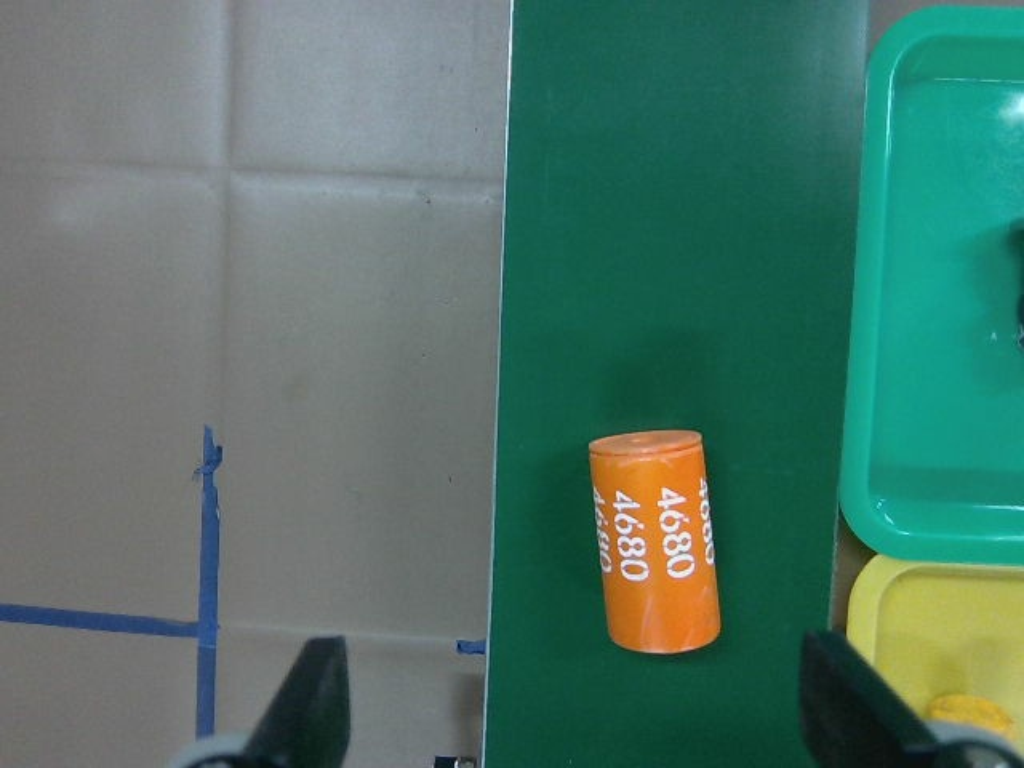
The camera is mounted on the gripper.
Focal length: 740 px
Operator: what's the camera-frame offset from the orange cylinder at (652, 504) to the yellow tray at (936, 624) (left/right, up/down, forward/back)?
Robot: 16.7 centimetres right; 8.0 centimetres down; 9.8 centimetres forward
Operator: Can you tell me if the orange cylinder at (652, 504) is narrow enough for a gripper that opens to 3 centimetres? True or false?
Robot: false
